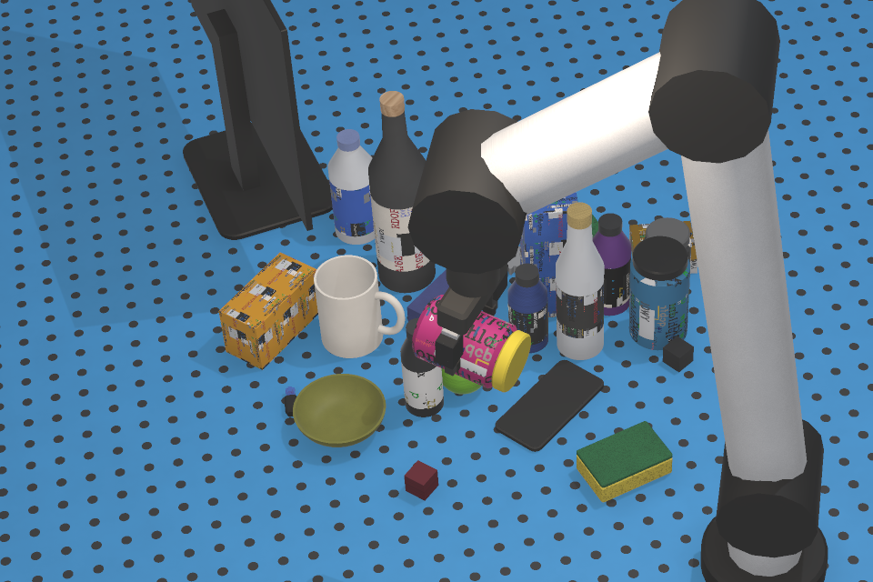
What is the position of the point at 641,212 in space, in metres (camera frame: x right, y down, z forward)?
(0.279, -0.107, 2.852)

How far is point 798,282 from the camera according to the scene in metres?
2.74

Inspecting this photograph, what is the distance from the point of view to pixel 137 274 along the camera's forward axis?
2.82m

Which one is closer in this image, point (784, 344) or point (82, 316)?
point (784, 344)

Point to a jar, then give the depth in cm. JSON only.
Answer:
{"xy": [482, 348], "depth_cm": 220.4}

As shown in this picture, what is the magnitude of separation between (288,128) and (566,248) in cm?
37.3

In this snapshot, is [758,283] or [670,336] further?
[670,336]

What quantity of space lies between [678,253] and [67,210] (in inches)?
34.54

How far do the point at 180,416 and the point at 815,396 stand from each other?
792 mm

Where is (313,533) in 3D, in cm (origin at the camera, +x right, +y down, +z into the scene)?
(-14.6, 28.8, 248.8)

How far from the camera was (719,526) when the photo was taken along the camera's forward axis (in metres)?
2.29

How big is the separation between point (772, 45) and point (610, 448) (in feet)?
2.40

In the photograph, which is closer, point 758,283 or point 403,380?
point 758,283

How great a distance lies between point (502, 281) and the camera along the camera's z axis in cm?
222.2

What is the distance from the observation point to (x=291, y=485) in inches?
100.11

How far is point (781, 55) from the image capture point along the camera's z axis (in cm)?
307.3

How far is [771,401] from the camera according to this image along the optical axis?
7.111ft

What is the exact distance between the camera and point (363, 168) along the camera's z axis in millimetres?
2756
